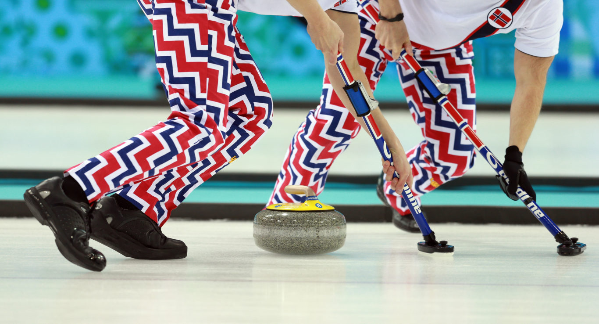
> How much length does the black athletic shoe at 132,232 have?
0.30 m
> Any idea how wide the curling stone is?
0.28 m
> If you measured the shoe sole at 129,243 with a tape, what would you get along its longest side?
0.28 m
